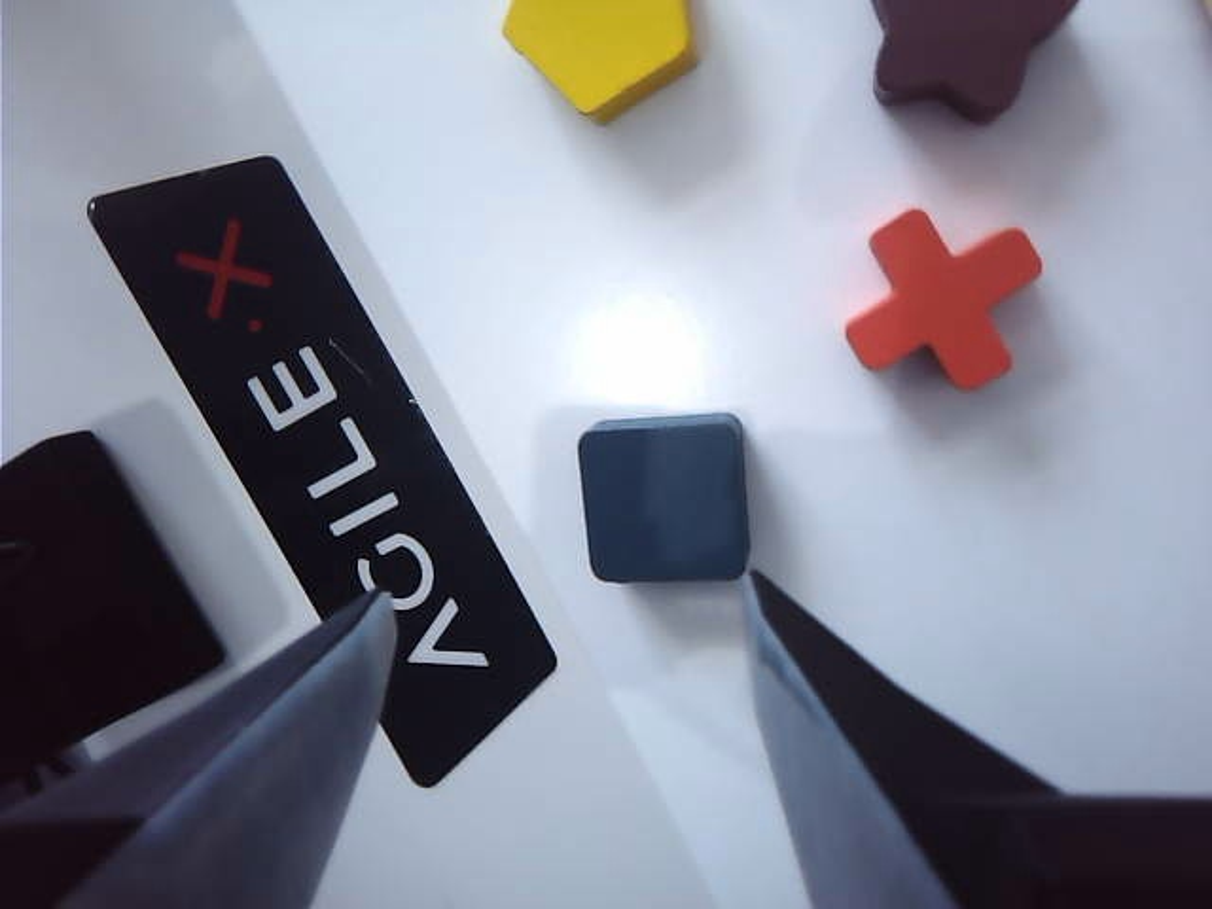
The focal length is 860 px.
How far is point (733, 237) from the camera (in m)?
0.17
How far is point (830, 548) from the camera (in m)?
0.18
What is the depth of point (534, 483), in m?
0.19
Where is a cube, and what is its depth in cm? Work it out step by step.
Pixel: (663, 478)
Endpoints: (659, 419), (669, 580)
Size in pixels = sqrt((669 - 659)^2 + (580 - 419)^2) = 161 px
Real size ≈ 3.3 cm
Depth = focal length * real size / size in pixels = 860 * 3.3 / 161 = 17.6 cm
